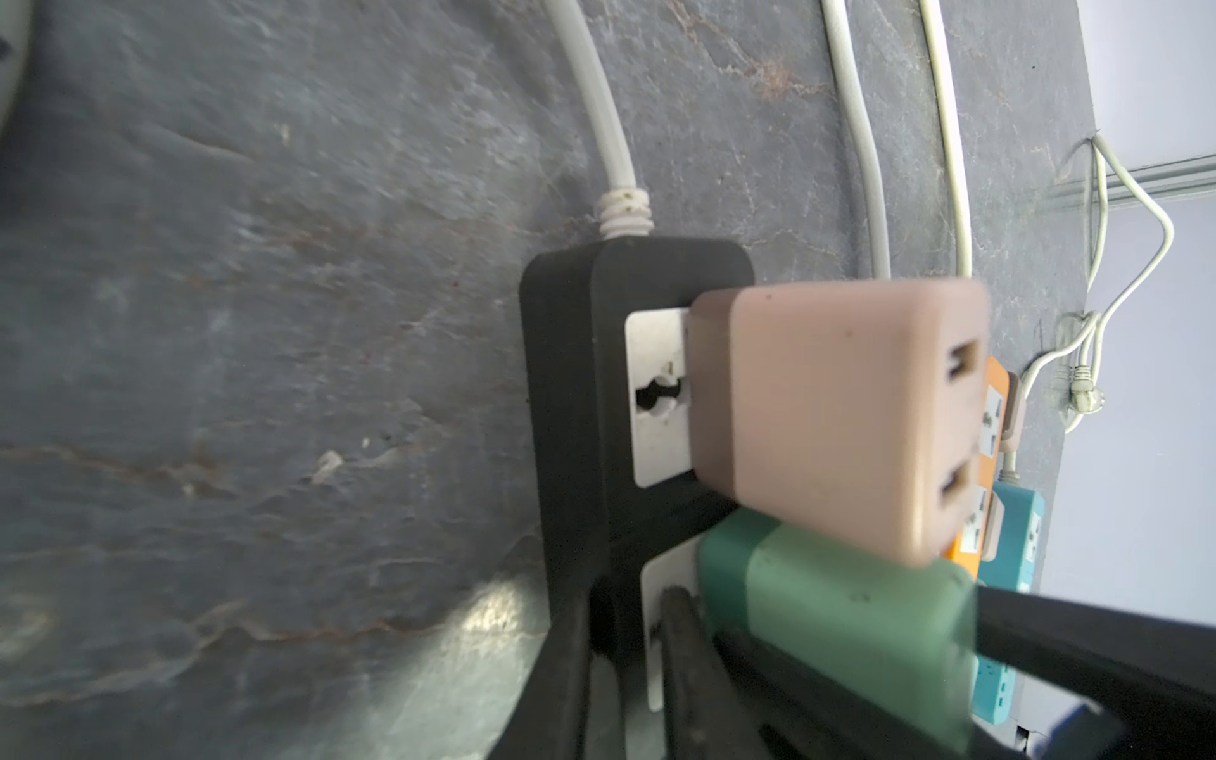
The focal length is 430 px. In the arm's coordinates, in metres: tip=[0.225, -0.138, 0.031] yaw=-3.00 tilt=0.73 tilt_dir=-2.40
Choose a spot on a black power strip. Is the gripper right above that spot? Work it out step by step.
Black power strip: at (571, 409)
Where the gripper would land: (612, 620)
Offset right in the image ≈ -0.008 m
Offset up in the image ≈ 0.044 m
Image right, in the arm's axes = (cos(yaw), sin(yaw)) = (cos(-3.00), sin(-3.00)) = (-0.990, -0.141)
Image up, in the arm's axes = (-sin(yaw), cos(yaw)) = (0.141, -0.990)
Move = offset right × image right + offset up × image up = -0.008 × (-0.990, -0.141) + 0.044 × (0.141, -0.990) = (0.014, -0.042) m
Goal = tip + move = (0.225, -0.138) + (0.014, -0.042) = (0.239, -0.180) m
Length of the move = √(0.014² + (-0.042)²) = 0.044 m
Lined up (within 0.02 m)? 0.044 ≥ 0.02, so no
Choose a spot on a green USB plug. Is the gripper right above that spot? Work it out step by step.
Green USB plug: at (842, 613)
Where the gripper would land: (612, 620)
Offset right in the image ≈ 0.019 m
Offset up in the image ≈ 0.013 m
Image right, in the arm's axes = (cos(yaw), sin(yaw)) = (cos(-3.00), sin(-3.00)) = (-0.990, -0.141)
Image up, in the arm's axes = (-sin(yaw), cos(yaw)) = (0.141, -0.990)
Move = offset right × image right + offset up × image up = 0.019 × (-0.990, -0.141) + 0.013 × (0.141, -0.990) = (-0.017, -0.016) m
Goal = tip + move = (0.225, -0.138) + (-0.017, -0.016) = (0.208, -0.154) m
Length of the move = √((-0.017)² + (-0.016)²) = 0.023 m
Lined up (within 0.02 m)? 0.023 ≥ 0.02, so no
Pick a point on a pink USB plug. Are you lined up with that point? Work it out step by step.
Pink USB plug: at (842, 420)
Where the gripper would land: (612, 620)
Offset right in the image ≈ 0.014 m
Offset up in the image ≈ 0.046 m
Image right, in the arm's axes = (cos(yaw), sin(yaw)) = (cos(-3.00), sin(-3.00)) = (-0.990, -0.141)
Image up, in the arm's axes = (-sin(yaw), cos(yaw)) = (0.141, -0.990)
Move = offset right × image right + offset up × image up = 0.014 × (-0.990, -0.141) + 0.046 × (0.141, -0.990) = (-0.007, -0.048) m
Goal = tip + move = (0.225, -0.138) + (-0.007, -0.048) = (0.218, -0.186) m
Length of the move = √((-0.007)² + (-0.048)²) = 0.049 m
Lined up (within 0.02 m)? 0.049 ≥ 0.02, so no
